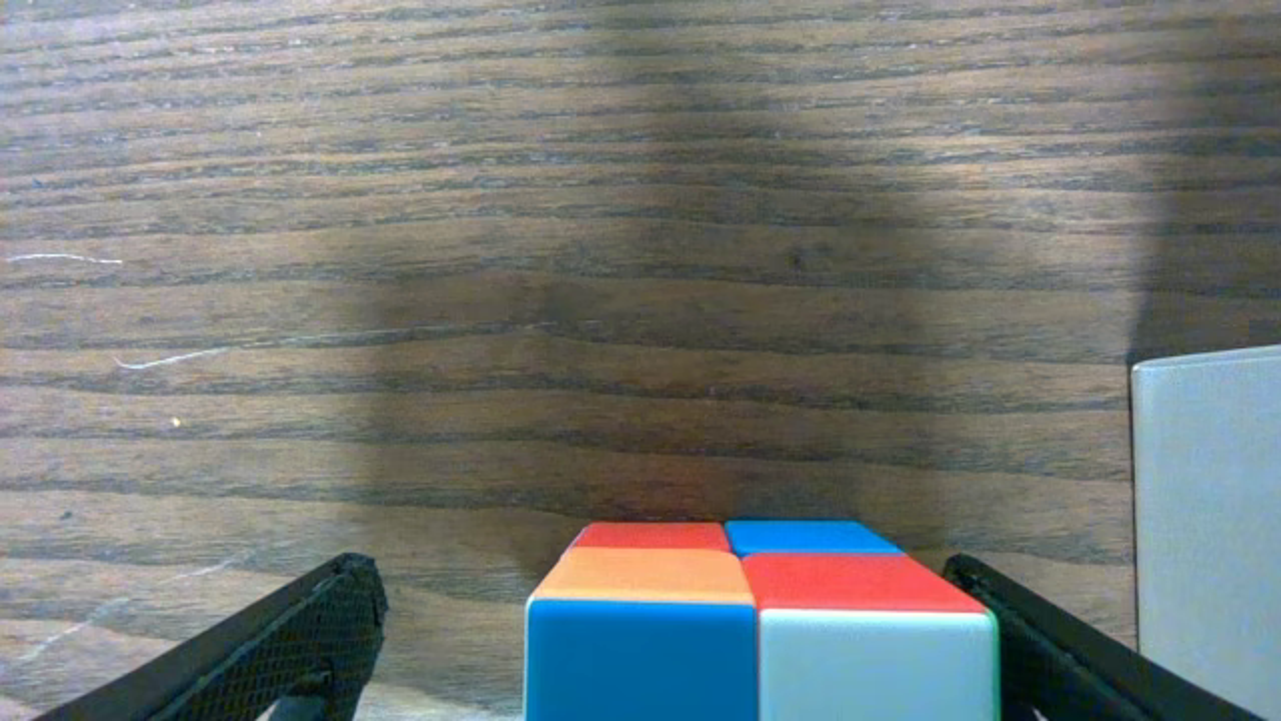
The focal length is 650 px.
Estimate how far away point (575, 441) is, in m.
0.119
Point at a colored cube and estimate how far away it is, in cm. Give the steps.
Location: (877, 639)
Edge pixels: (759, 636), (997, 636)
Apparent size = 997 − 759 = 238 px
True size ≈ 2.4 cm
Depth = focal length × true size / apparent size = 650 × 2.4 / 238 = 6.6 cm
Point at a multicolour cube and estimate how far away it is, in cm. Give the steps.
Location: (753, 619)
Edge pixels: (527, 620), (993, 620)
Apparent size = 993 − 527 = 466 px
True size ≈ 4.8 cm
Depth = focal length × true size / apparent size = 650 × 4.8 / 466 = 6.7 cm
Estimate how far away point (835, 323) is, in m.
0.118
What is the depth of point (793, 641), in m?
0.067
